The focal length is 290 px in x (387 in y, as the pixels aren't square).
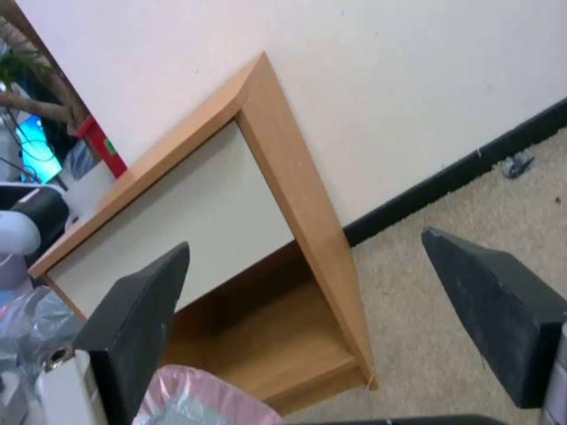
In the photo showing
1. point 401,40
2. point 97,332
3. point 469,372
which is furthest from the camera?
point 401,40

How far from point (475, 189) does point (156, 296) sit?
0.779 m

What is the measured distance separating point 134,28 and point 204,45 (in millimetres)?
153

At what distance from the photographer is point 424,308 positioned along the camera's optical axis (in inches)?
22.27

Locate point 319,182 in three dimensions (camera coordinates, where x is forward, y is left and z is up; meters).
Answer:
(0.733, -0.092, 0.059)

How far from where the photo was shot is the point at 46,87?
121.6 centimetres

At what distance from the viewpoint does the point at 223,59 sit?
2.144 ft

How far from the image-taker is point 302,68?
658 millimetres

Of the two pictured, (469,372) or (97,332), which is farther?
(469,372)

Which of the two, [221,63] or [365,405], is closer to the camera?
[365,405]

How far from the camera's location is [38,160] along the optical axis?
5.501 ft

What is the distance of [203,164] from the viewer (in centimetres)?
37.9

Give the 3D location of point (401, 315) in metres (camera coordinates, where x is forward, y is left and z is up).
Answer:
(0.585, -0.240, -0.157)

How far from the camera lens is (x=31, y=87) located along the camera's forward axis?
1237 millimetres

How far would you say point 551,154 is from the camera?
2.068 ft

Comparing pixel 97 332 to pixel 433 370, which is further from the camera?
pixel 433 370

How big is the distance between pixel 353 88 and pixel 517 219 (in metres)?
0.398

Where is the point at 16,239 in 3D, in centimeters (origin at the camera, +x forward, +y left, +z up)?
(120.2, 112.6, -8.4)

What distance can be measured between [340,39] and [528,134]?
491 mm

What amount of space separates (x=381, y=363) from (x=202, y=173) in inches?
16.59

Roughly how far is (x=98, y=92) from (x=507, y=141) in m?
1.000

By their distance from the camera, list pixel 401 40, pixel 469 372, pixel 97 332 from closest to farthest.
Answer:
1. pixel 97 332
2. pixel 469 372
3. pixel 401 40

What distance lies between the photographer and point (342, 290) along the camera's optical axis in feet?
1.742
